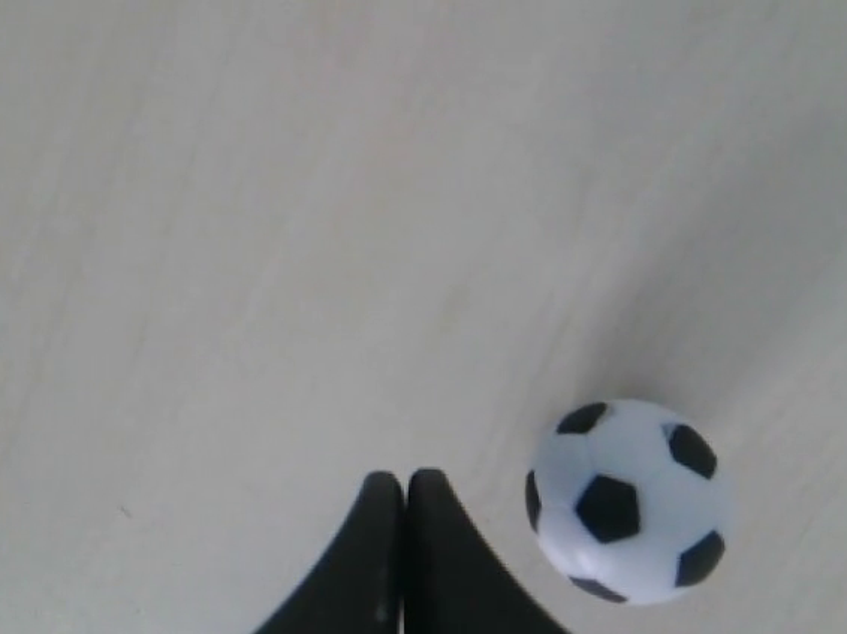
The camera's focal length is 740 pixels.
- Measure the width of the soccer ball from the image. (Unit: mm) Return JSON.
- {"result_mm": 32}
